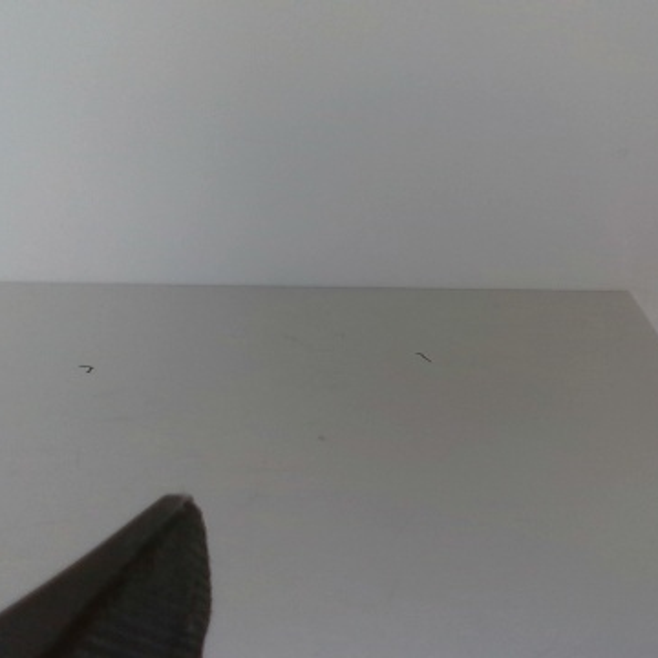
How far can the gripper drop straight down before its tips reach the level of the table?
I'd estimate 0.187 m.
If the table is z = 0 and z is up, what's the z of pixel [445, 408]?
Its height is 0.000 m.
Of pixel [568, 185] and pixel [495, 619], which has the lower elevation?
Pixel [495, 619] is lower.
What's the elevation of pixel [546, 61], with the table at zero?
Its height is 0.177 m.
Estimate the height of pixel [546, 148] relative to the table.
Its height is 0.115 m.
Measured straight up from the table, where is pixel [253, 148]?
It's 0.106 m up.
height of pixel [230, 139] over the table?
It's 0.113 m up.
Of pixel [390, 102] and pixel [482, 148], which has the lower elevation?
Pixel [482, 148] is lower.
